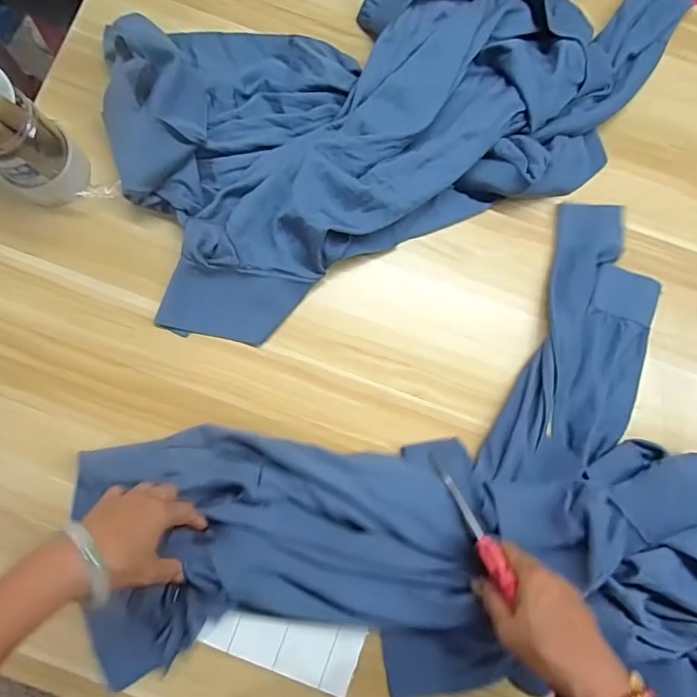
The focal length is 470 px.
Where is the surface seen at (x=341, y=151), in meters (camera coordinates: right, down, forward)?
(-0.009, -0.212, 0.503)

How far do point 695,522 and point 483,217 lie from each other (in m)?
0.371

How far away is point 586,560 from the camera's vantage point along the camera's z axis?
0.460 meters

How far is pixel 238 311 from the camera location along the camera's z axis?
0.516 m

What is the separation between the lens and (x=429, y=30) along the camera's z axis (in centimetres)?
50.9

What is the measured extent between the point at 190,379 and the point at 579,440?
0.428 m

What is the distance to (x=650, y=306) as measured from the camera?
55.6cm

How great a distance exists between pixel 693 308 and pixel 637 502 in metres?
0.237

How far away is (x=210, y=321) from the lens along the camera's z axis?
51.8 centimetres

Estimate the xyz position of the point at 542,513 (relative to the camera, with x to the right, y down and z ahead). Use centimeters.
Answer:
(18.8, 16.0, 47.9)

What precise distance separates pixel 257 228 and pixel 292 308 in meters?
0.095

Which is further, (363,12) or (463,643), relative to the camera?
(363,12)

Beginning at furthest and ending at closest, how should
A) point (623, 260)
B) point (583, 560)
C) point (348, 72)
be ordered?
point (623, 260)
point (348, 72)
point (583, 560)

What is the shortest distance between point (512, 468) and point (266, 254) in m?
0.343

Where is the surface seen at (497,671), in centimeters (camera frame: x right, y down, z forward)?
(15.1, 33.0, 50.4)

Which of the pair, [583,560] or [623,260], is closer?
[583,560]

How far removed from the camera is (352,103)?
0.517 m

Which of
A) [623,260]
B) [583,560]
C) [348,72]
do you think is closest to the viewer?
[583,560]

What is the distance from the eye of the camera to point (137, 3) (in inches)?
22.30

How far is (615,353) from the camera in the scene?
0.546 metres

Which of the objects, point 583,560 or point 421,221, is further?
point 421,221

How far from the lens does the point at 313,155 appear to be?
19.07 inches

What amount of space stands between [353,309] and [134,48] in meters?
0.373
